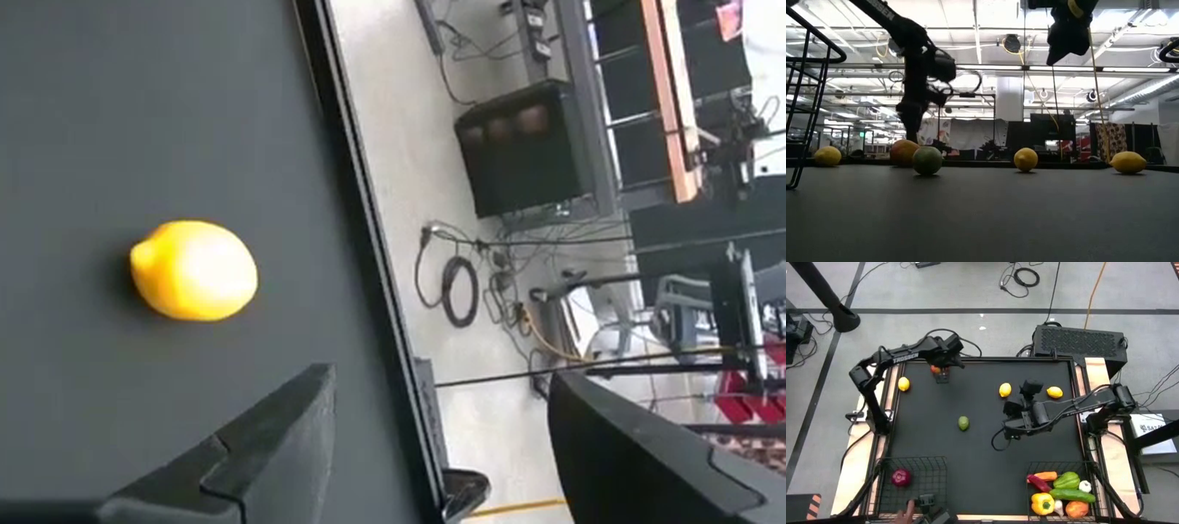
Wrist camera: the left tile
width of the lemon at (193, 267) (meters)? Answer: approximately 0.064 meters
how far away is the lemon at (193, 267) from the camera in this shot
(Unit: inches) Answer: approximately 10.9 inches
